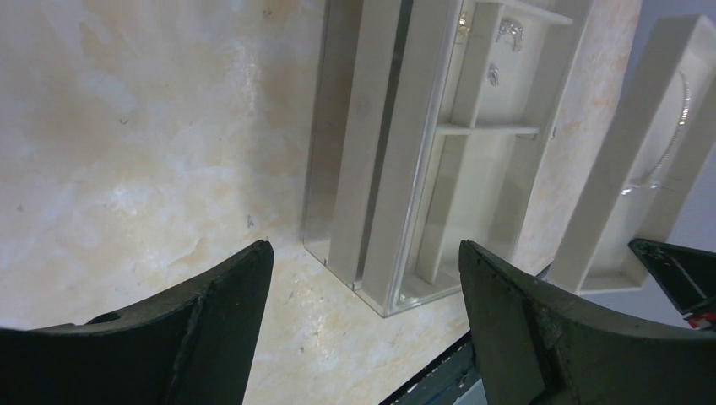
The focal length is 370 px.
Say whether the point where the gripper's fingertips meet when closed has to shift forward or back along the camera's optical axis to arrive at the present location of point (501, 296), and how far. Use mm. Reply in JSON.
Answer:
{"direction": "back", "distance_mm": 48}

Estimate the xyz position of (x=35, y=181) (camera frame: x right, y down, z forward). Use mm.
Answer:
(-161, -10, 177)

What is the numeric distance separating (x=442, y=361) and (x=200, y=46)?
48.3cm

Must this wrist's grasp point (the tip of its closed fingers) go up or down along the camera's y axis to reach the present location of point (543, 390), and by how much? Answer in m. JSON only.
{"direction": "down", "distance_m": 0.021}

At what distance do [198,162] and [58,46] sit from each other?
83 millimetres

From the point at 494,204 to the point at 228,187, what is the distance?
0.199 metres

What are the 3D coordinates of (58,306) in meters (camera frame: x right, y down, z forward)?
(-0.171, 0.058, 0.202)

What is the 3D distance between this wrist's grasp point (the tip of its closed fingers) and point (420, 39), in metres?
0.108

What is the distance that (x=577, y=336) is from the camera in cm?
6.5

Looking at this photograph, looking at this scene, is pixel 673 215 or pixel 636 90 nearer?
pixel 636 90

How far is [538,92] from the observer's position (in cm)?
26.2

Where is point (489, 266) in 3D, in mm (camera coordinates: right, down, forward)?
(39, 20, 113)

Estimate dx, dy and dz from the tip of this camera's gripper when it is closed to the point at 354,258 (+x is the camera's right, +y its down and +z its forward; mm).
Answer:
(-6, 17, 86)

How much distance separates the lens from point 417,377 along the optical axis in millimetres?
488

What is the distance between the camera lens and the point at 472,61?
0.673 ft

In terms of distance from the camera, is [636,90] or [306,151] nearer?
[306,151]

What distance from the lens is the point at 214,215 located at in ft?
0.781

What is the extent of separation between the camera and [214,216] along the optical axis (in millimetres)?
239

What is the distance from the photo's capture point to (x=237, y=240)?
25.5cm

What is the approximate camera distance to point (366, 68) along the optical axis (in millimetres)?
209

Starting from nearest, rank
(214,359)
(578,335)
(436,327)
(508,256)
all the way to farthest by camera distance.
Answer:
(578,335)
(214,359)
(508,256)
(436,327)

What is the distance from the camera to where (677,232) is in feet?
2.097

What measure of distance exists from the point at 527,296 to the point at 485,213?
0.678 feet

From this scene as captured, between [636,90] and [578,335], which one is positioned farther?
[636,90]

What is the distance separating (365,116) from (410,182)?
0.162 ft

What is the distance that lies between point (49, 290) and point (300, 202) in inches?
6.07

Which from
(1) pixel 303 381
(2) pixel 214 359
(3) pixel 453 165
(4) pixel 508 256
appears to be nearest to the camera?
(2) pixel 214 359
